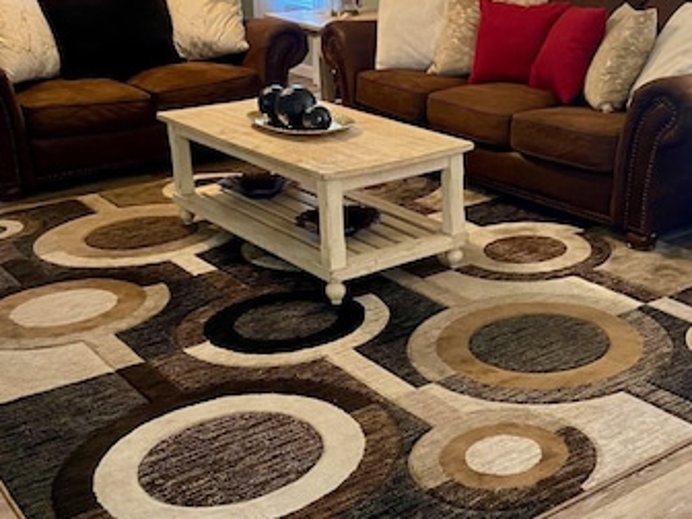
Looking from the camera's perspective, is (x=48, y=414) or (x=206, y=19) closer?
(x=48, y=414)

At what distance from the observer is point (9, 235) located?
3.97 m

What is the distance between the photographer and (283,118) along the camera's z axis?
137 inches

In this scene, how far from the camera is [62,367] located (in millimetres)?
2893

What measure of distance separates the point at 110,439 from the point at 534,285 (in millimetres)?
1482

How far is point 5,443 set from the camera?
252 centimetres

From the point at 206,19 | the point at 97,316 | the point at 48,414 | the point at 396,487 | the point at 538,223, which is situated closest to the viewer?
the point at 396,487

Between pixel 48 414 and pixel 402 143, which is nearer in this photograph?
pixel 48 414

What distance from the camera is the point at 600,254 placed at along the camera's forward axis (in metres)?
3.58

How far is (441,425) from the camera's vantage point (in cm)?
249

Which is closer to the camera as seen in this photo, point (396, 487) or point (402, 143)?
point (396, 487)

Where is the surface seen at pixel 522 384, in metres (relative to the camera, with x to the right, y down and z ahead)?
(0.48, 0.34, 2.66)

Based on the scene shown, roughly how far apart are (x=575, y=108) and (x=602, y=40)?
319mm

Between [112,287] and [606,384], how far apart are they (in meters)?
1.69

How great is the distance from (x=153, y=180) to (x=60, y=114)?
50cm

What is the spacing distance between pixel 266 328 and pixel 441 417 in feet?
2.49

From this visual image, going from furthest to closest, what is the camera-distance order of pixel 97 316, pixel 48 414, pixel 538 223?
pixel 538 223, pixel 97 316, pixel 48 414

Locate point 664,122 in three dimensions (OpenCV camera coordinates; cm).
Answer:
(111, -48, 335)

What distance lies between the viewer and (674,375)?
2669mm

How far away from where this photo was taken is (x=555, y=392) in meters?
2.61

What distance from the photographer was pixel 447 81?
4.50m

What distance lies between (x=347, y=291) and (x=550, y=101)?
1.34 m

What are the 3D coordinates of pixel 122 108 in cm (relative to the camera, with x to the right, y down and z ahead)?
(-98, -67, 452)
